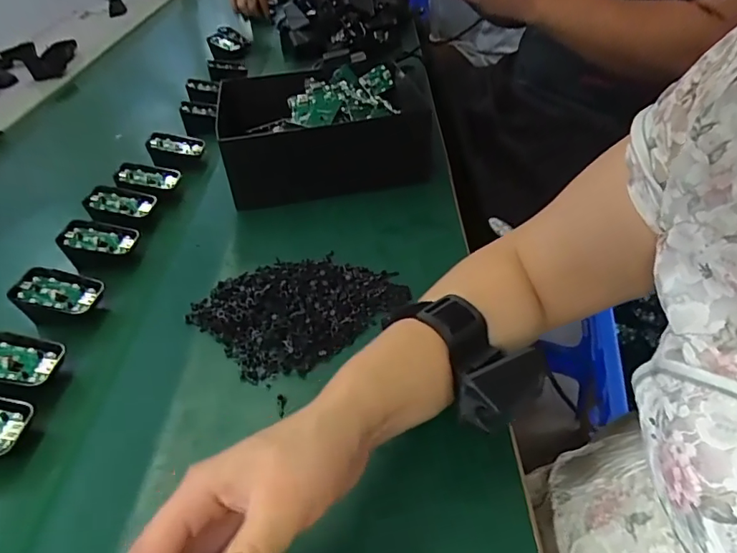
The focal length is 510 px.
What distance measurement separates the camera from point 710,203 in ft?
0.717

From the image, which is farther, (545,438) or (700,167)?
(545,438)

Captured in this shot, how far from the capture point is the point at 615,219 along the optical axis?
0.322 meters

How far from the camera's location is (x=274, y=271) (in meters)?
0.473

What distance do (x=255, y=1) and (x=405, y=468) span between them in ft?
3.558

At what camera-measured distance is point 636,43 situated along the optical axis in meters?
0.581

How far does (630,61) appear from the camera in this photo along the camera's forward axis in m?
0.608

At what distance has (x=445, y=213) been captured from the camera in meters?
0.546

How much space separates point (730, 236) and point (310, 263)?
33.3cm

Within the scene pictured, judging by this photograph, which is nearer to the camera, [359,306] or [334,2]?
[359,306]

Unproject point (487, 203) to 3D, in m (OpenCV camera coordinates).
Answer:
(0.192, -0.117, 0.816)

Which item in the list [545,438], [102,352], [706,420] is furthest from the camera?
[545,438]

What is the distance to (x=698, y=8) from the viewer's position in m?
0.521

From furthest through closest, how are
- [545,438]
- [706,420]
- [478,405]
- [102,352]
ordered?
1. [545,438]
2. [102,352]
3. [478,405]
4. [706,420]

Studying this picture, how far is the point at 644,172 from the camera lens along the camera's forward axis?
263 millimetres

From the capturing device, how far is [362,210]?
565 mm

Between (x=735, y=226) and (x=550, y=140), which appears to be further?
(x=550, y=140)

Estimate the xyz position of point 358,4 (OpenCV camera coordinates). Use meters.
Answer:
(-0.019, -0.506, 0.943)

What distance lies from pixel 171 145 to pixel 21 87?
50.8cm

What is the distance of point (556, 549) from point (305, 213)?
0.393 meters

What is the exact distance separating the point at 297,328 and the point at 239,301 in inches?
2.63

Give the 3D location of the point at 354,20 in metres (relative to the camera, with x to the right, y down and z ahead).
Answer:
(-0.025, -0.470, 0.929)

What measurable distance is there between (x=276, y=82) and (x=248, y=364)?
398 millimetres
